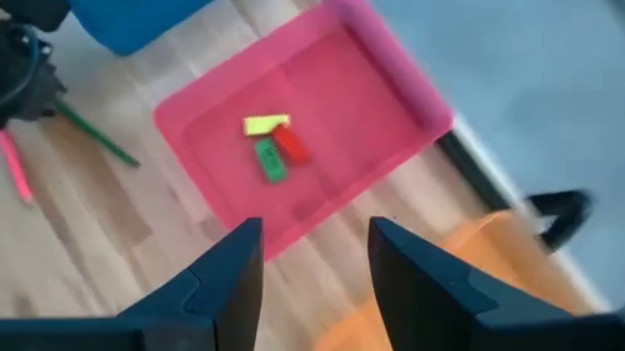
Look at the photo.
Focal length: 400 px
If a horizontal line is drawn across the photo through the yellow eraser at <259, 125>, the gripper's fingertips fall below it.
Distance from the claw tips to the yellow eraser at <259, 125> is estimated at 352 mm.
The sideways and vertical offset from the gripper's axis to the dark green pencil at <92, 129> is 227 mm left and 64 mm down.
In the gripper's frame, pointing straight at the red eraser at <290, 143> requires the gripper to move down.
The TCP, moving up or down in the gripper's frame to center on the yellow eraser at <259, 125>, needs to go 61 mm down.
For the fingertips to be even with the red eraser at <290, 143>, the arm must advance 333 mm.
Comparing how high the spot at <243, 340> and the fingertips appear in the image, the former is lower.
